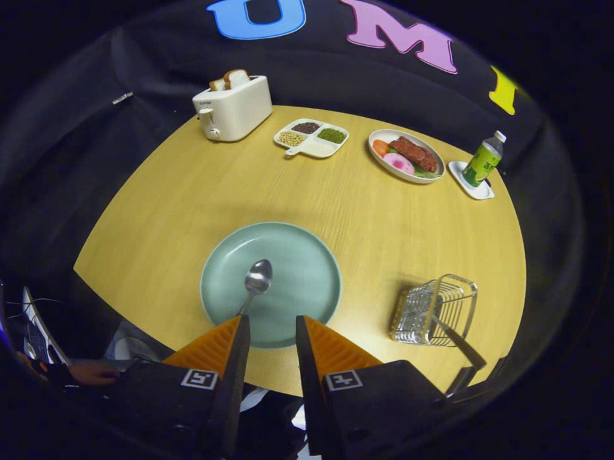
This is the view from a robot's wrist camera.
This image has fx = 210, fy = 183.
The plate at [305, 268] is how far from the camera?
About 30.2 centimeters.
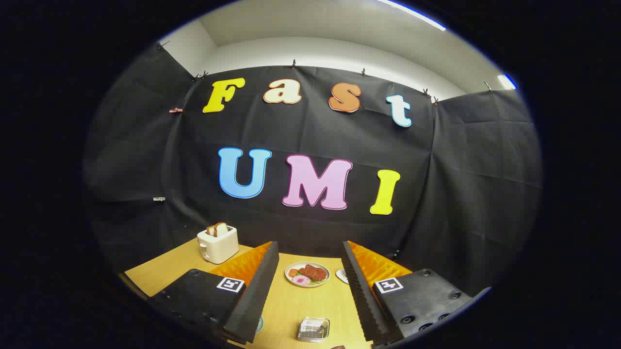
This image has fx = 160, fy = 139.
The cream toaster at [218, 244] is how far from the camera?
About 56.0 centimeters.
